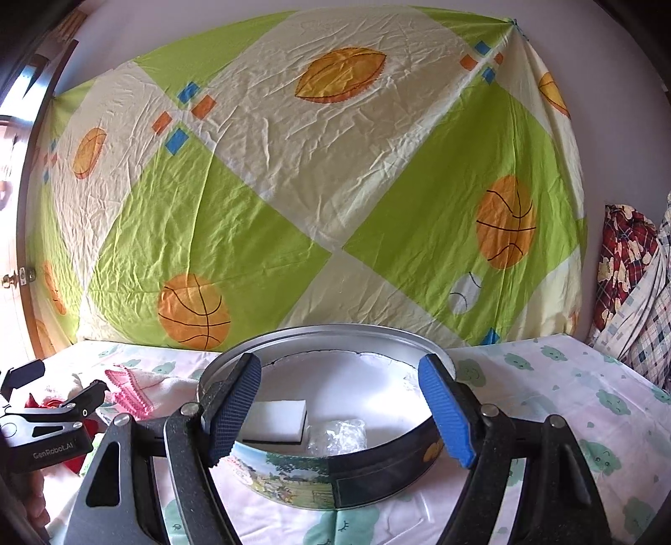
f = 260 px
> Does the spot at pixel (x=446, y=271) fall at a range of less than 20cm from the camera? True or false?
false
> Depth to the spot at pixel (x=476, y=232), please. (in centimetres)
approximately 37.2cm
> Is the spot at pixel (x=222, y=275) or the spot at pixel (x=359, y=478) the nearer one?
the spot at pixel (x=359, y=478)
